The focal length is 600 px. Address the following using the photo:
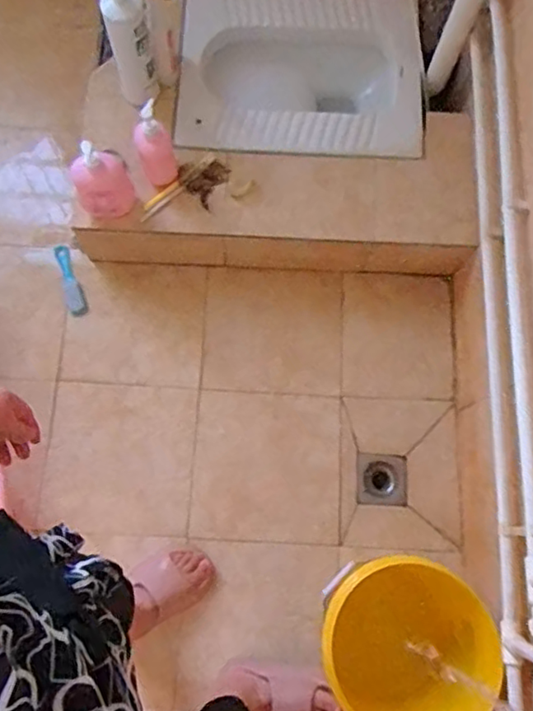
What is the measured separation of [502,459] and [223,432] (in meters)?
0.560

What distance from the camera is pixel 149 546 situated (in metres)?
1.208

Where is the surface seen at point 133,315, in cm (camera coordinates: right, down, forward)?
(-29.8, -9.0, 132.7)

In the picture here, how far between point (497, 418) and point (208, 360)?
606mm

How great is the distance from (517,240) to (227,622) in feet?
2.889

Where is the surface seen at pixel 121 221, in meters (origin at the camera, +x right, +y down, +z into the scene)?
(-0.292, -0.271, 1.193)

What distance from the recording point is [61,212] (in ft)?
4.528

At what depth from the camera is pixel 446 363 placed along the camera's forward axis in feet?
4.242

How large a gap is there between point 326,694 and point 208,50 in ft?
4.363

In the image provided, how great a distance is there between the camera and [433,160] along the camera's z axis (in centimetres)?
122.2

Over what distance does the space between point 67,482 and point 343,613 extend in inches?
24.10

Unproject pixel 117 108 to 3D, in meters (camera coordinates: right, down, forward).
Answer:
(-0.315, -0.523, 1.247)

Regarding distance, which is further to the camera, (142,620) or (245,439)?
(245,439)

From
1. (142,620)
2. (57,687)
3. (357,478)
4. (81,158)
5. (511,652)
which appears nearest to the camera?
(57,687)

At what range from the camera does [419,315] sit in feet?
4.313

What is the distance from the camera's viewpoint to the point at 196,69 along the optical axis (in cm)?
126.0

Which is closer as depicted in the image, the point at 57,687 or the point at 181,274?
the point at 57,687

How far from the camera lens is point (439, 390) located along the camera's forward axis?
1284 mm

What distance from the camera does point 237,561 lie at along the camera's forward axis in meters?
1.195

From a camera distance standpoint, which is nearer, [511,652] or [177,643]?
[511,652]

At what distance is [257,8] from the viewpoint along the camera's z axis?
1299 millimetres

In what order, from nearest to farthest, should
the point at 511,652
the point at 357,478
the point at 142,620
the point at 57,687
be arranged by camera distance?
the point at 57,687, the point at 511,652, the point at 142,620, the point at 357,478

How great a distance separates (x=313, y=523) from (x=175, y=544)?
0.917 ft
